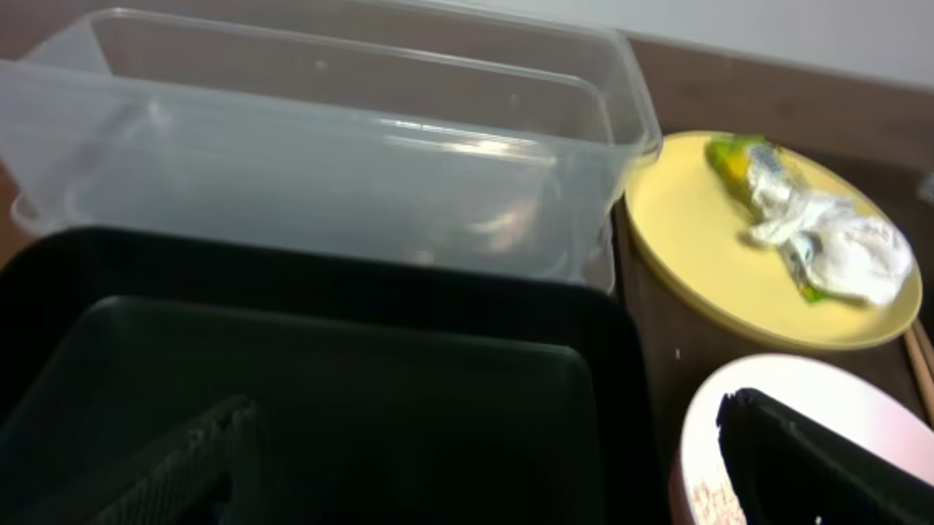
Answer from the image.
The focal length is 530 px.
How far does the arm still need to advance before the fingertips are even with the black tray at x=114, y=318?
Around 0.13 meters to go.
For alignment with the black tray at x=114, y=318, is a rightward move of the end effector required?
No
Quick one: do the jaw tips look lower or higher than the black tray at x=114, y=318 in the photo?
The jaw tips are lower in the photo.
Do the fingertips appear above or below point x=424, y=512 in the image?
In the image, the fingertips are above point x=424, y=512.
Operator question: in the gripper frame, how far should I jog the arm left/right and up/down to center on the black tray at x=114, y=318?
Move the gripper 0.18 meters to the left and 0.07 meters down.
